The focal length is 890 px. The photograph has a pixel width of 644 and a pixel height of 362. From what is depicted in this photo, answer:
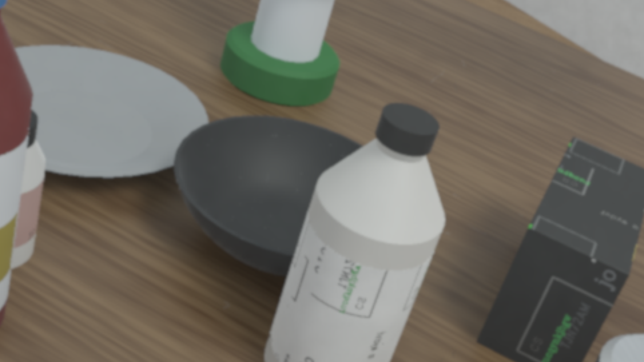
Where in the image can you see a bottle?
(358, 266)

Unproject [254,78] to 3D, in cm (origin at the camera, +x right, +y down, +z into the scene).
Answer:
(-5.7, -8.8, 76.2)

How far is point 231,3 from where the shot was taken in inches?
36.69

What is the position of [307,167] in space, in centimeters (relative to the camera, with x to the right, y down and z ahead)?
(-1.0, -1.0, 66.4)

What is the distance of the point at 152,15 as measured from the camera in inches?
33.80

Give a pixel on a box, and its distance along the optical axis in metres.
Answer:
(569, 263), 0.528 metres

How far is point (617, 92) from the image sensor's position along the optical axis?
1.013m

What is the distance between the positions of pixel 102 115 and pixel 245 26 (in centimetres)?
18.1

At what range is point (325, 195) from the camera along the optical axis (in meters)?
0.454

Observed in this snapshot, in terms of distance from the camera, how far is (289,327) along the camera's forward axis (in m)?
0.490

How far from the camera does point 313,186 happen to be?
0.660m

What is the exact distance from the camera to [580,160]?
2.035ft

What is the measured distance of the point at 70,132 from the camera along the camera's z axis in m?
0.654
